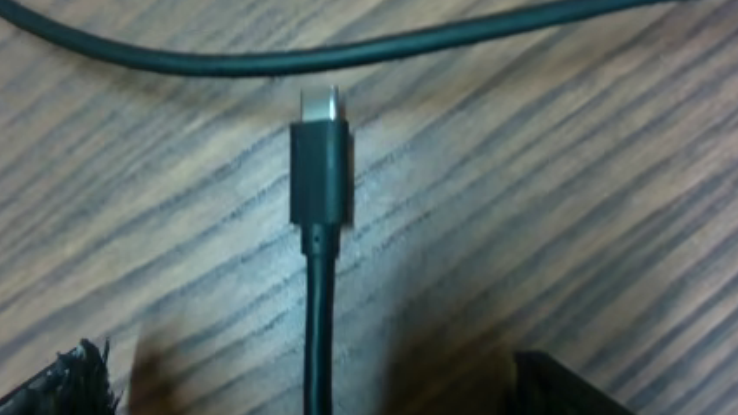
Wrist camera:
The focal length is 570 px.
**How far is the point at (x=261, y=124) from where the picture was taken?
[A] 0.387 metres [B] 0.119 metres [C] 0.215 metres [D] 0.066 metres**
B

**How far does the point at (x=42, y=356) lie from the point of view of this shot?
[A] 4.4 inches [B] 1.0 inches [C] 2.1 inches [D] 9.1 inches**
A

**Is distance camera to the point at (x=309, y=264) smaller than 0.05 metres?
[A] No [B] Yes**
A

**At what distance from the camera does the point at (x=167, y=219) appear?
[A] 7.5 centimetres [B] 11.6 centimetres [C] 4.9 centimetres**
B

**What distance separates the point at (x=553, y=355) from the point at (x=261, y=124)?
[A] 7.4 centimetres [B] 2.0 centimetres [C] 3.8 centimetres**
A

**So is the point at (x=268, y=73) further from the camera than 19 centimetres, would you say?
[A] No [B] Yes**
A

